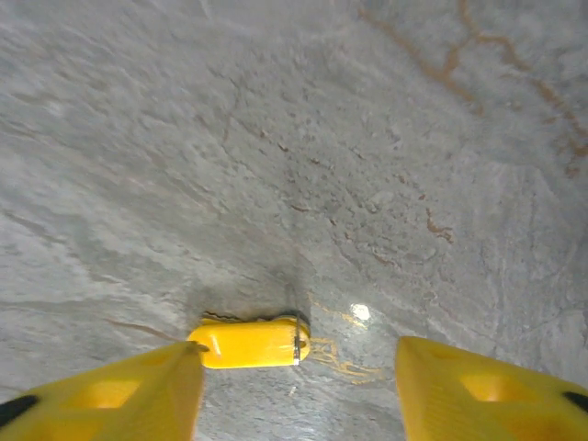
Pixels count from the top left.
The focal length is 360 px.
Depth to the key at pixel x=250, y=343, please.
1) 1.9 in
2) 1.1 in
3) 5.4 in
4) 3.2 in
3) 5.4 in
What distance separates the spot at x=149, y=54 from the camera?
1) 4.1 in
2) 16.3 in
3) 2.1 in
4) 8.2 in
1) 4.1 in
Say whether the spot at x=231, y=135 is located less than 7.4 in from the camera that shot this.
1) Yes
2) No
1) Yes
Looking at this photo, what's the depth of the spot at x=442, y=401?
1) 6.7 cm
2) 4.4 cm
1) 6.7 cm
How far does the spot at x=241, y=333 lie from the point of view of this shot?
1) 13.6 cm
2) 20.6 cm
1) 13.6 cm
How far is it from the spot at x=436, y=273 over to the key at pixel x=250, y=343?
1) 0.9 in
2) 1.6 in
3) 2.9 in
3) 2.9 in
